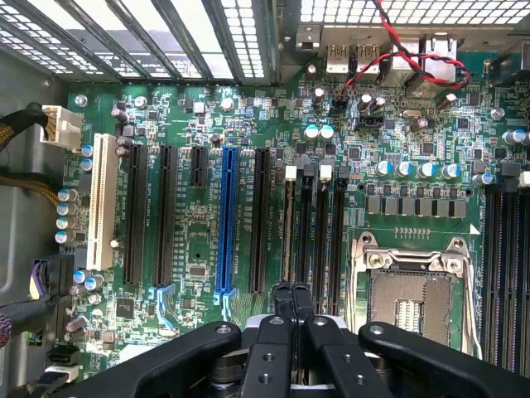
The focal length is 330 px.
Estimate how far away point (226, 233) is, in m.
0.20
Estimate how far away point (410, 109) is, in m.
0.20
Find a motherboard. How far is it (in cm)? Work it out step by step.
Location: (212, 194)
Edges: (58, 221), (523, 210)
Apparent size = sqrt((523 - 58)^2 + (221 - 210)^2) = 465 px
Real size: about 29.2 cm
Distance = focal length * real size / apparent size = 330 * 29.2 / 465 = 20.7 cm
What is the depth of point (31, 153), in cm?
20.2
